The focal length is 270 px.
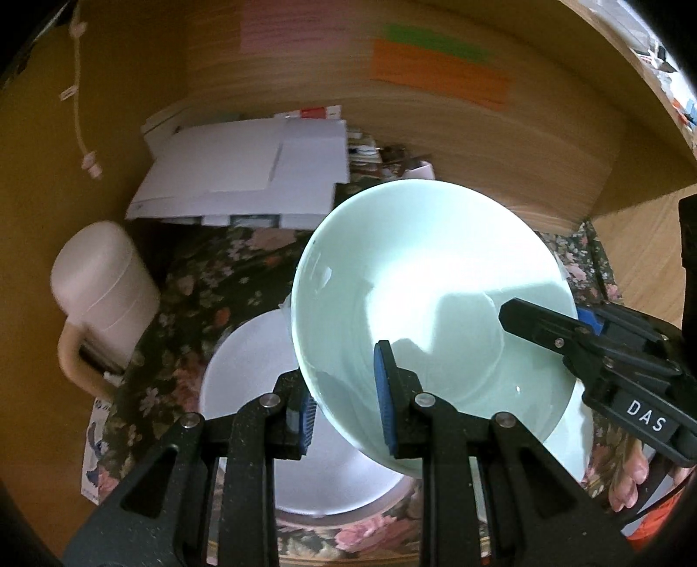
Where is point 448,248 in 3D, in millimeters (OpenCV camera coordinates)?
(59, -19, 151)

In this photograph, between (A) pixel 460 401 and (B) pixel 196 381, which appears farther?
(B) pixel 196 381

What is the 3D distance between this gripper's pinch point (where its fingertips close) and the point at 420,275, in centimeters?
6.0

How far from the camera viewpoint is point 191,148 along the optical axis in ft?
0.744

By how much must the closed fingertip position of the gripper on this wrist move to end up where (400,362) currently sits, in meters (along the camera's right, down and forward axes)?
(0.028, 0.008, 0.003)

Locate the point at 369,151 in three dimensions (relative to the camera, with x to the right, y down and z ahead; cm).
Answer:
(2.3, -14.5, 27.4)

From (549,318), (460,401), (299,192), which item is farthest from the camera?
(299,192)

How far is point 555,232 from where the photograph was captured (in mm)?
450

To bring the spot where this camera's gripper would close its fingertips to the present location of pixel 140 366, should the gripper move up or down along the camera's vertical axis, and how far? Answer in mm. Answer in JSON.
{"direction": "down", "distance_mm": 33}

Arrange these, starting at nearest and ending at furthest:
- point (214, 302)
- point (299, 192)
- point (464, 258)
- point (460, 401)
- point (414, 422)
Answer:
point (414, 422), point (460, 401), point (464, 258), point (299, 192), point (214, 302)

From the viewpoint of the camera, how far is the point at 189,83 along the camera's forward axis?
0.826ft

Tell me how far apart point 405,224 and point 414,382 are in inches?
3.39

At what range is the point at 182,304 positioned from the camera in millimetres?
225

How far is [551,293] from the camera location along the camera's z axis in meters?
0.119

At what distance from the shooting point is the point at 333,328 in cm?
11.7

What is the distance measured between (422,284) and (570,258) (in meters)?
0.498

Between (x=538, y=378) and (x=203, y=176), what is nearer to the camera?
(x=538, y=378)

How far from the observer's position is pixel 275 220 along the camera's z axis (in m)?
0.206

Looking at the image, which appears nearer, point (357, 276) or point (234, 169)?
point (357, 276)

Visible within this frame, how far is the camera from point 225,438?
62 millimetres

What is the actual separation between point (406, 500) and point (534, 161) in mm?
508

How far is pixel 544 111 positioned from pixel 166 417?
62.6 cm

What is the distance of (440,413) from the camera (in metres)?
0.068

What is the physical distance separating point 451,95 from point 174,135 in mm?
370

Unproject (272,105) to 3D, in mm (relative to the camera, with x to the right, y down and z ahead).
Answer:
(-107, -244, 303)

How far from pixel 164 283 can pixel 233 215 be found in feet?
0.333

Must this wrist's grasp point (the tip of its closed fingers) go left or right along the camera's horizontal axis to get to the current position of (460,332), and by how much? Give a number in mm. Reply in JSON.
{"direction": "right", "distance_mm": 64}
